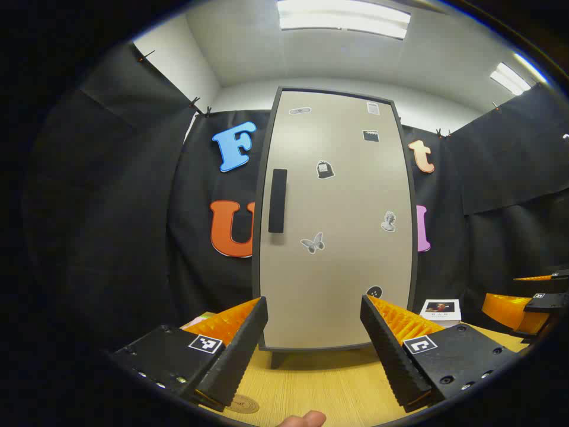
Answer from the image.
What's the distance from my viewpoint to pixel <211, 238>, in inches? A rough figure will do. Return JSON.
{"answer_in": 31}
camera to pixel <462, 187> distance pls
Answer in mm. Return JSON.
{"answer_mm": 759}
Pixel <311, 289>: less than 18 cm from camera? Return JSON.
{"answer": false}
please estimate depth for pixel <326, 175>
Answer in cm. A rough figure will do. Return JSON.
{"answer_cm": 39}
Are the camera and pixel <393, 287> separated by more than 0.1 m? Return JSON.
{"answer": true}
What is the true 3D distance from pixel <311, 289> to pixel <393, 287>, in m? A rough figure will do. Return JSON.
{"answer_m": 0.18}
